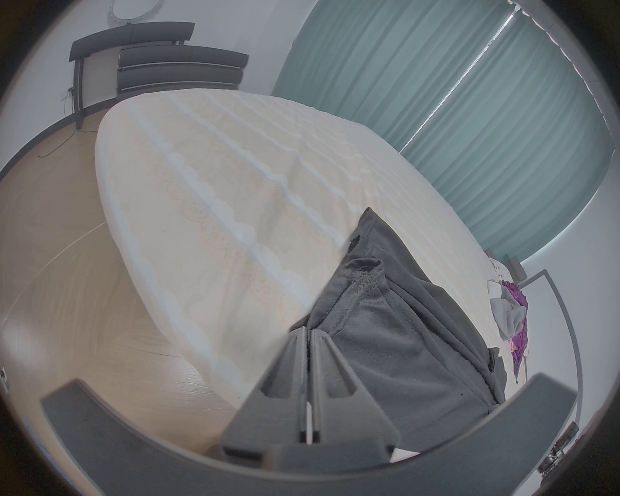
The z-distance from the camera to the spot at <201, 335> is 8.5 cm.
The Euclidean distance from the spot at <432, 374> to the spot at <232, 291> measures 21.6 cm.
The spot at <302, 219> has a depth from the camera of 16.6 cm.
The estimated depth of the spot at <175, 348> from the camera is 8.3 cm.
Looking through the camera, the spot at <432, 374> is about 12.9 cm away.
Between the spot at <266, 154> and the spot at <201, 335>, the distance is 21.4 cm.
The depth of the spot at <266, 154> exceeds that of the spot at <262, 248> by 7.5 cm.
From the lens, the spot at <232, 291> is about 10.2 cm away.
